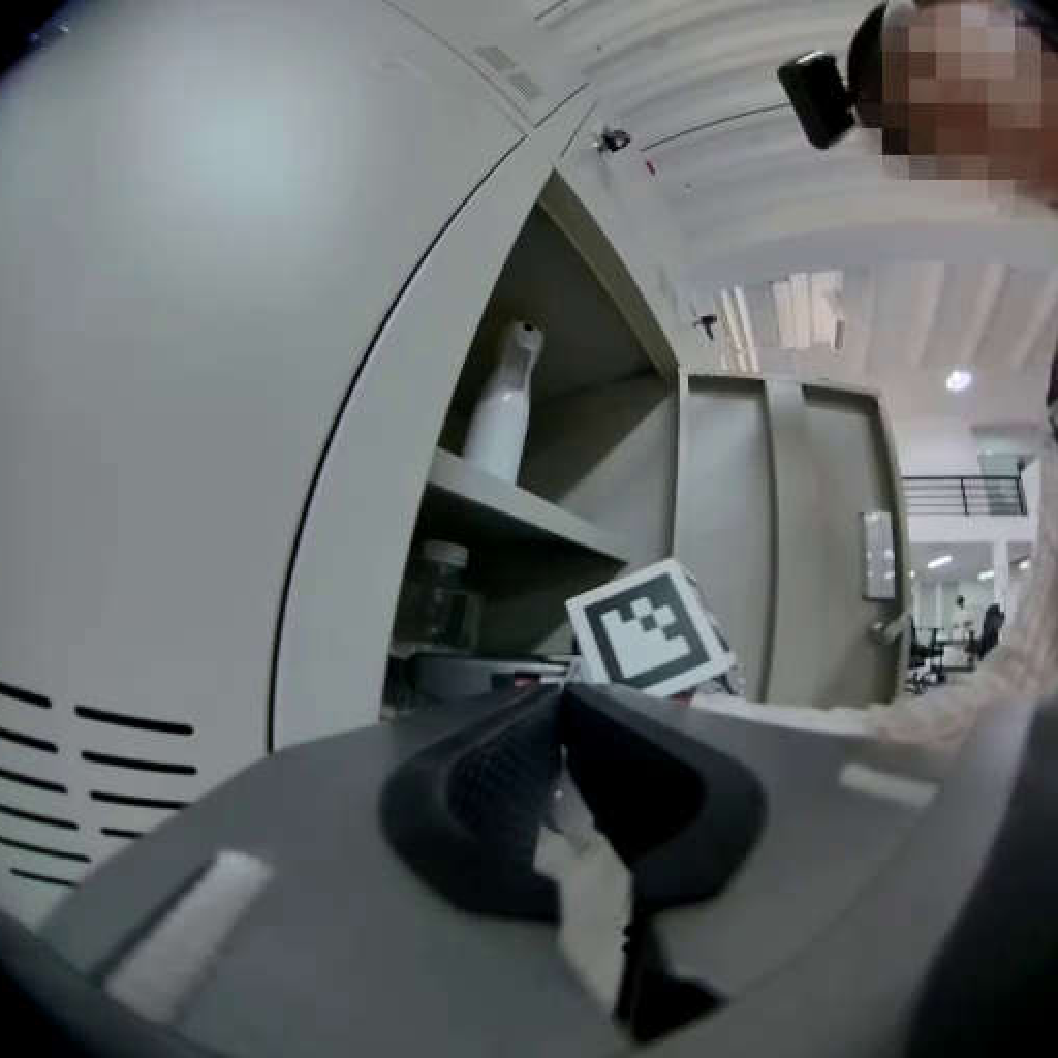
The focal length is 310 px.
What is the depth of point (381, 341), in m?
0.076
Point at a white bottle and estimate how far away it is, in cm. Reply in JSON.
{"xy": [503, 401], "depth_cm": 26.6}
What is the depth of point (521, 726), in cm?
8.0
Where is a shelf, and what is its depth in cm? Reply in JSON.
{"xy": [530, 511], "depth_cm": 20.8}
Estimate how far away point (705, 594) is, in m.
0.273
